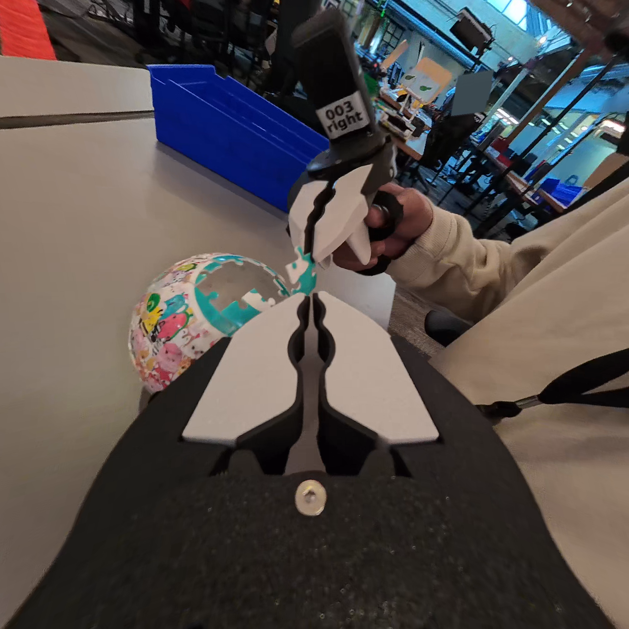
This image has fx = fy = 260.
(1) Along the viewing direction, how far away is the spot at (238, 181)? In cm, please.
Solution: 49.3
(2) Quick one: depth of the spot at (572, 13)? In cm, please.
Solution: 420.9
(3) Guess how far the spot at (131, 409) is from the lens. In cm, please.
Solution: 21.7
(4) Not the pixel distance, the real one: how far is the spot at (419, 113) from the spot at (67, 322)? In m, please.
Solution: 3.216
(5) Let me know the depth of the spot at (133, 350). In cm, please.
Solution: 16.9
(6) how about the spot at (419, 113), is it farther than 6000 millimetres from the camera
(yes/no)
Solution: no
